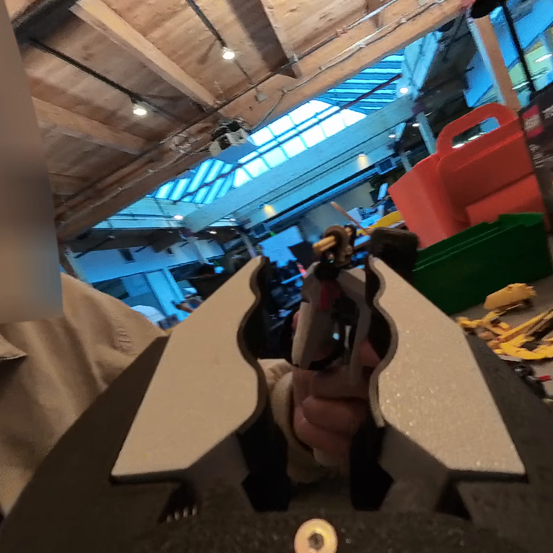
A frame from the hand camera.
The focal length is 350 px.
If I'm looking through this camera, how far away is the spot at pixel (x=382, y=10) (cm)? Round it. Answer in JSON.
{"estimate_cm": 458}
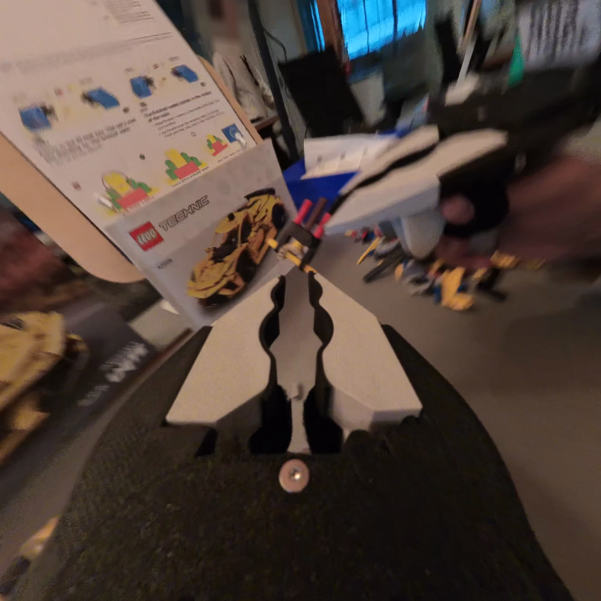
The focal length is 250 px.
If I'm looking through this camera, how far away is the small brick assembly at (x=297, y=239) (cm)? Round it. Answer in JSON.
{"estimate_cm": 16}
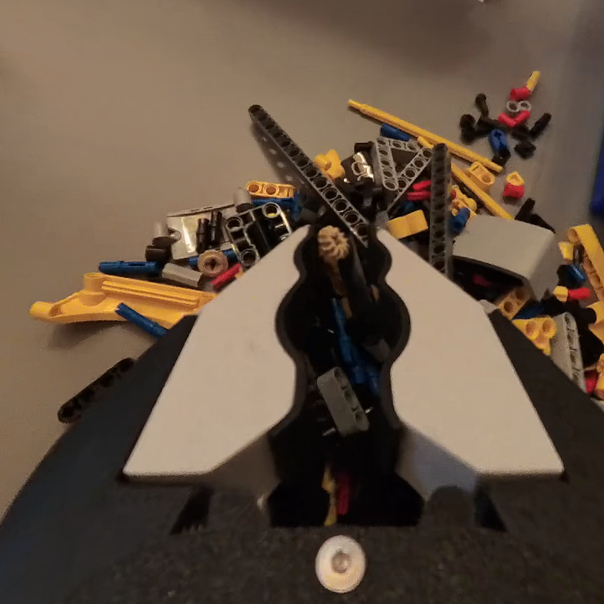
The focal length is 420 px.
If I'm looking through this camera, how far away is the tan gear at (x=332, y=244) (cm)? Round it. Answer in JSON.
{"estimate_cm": 14}
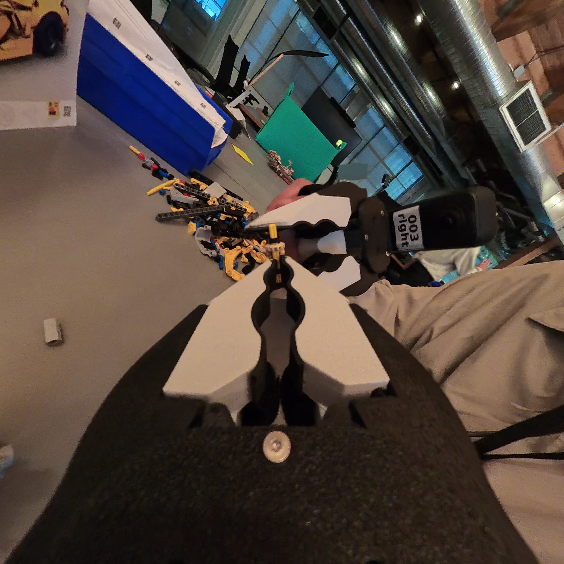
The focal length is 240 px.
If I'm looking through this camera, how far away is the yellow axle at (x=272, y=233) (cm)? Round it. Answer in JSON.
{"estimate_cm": 14}
